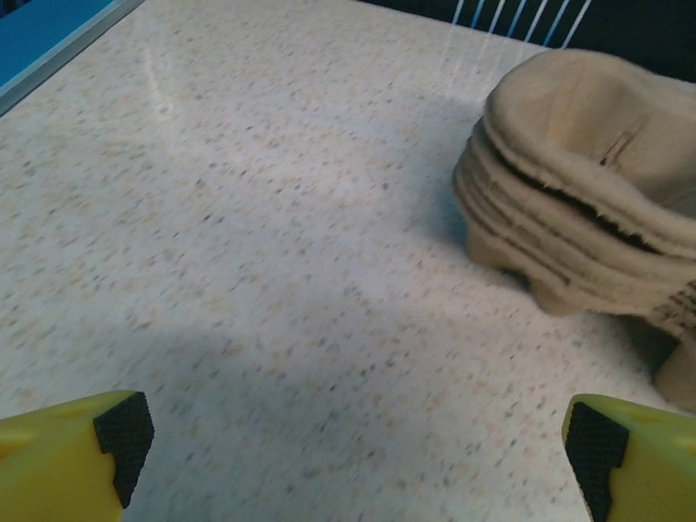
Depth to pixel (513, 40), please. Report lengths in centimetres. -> 39.8 centimetres
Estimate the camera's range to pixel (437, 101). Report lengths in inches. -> 12.3 inches
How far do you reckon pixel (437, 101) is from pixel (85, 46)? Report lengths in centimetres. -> 25.8 centimetres
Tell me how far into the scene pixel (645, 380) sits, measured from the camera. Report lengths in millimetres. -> 195 millimetres
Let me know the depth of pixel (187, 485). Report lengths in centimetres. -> 14.4 centimetres
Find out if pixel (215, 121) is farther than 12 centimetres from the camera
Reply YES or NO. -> YES
